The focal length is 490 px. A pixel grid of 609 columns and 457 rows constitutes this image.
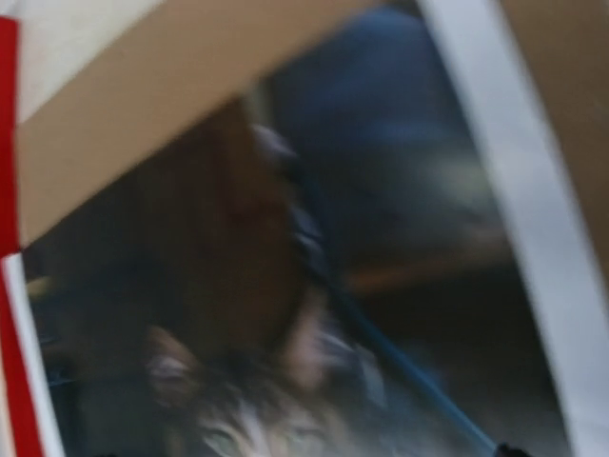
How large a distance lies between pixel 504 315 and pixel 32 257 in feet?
0.85

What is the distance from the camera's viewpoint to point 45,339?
26.3 centimetres

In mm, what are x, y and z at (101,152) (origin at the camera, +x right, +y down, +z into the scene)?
(-96, -37, 224)

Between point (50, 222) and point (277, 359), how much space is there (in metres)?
0.17

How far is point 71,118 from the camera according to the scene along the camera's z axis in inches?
9.56

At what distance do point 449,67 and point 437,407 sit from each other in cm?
9.5

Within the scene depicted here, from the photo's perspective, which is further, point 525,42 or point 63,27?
point 63,27

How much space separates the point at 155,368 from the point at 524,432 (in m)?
0.15

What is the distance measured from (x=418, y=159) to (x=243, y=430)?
0.12 meters

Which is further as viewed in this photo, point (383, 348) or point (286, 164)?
point (286, 164)

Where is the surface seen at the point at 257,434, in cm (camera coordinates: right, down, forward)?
(-1.5, 7.4, 16.8)

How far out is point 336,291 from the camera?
148mm

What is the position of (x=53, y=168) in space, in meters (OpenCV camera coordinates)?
(-0.138, -0.034, 0.254)

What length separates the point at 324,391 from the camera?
0.15m

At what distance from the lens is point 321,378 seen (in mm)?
152

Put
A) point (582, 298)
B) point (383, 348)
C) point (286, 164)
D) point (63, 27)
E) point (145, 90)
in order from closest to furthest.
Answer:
point (582, 298), point (383, 348), point (286, 164), point (145, 90), point (63, 27)

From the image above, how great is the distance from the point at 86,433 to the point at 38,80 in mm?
212

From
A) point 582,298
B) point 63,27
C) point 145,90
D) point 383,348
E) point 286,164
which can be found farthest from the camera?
point 63,27

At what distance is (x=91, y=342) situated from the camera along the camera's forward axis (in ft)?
0.76

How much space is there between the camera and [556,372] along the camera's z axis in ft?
0.36

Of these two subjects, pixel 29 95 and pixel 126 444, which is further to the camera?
pixel 29 95

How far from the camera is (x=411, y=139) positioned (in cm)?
13.4

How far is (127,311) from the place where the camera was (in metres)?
0.21
